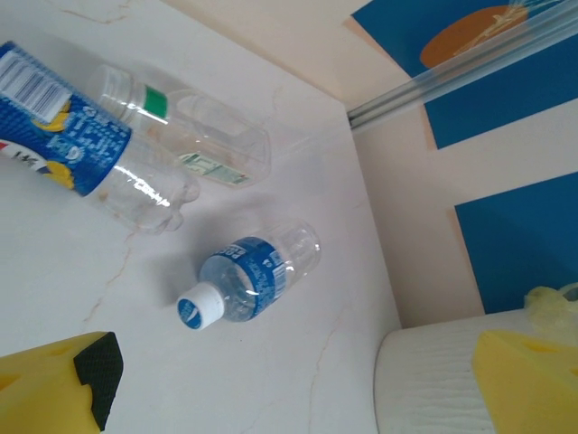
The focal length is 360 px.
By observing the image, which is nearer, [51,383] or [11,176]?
[51,383]

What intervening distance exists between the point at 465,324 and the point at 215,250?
1.210 feet

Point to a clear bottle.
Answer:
[194, 136]

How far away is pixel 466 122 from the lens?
25.26 inches

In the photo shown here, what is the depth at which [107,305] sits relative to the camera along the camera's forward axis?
0.812ft

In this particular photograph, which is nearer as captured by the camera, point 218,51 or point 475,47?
point 218,51

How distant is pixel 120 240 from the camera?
0.268 meters

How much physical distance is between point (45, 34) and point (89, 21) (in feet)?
0.152

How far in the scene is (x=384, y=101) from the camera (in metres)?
0.707

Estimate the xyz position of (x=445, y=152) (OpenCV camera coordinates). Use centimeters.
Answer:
(29.2, -12.0, 66.2)

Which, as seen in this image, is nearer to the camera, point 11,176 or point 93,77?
point 11,176

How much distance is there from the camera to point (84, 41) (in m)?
0.290

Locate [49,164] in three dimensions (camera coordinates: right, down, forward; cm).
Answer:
(-14.0, -3.1, 20.5)

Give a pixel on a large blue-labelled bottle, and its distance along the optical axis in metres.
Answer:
(86,149), 0.209 metres

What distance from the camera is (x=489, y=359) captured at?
3.41 inches

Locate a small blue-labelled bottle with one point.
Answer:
[253,270]

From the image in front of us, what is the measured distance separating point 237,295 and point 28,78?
192mm

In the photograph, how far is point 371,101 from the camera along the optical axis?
2.347 feet

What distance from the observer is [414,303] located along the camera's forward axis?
2.257 feet

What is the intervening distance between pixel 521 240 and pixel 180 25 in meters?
0.597
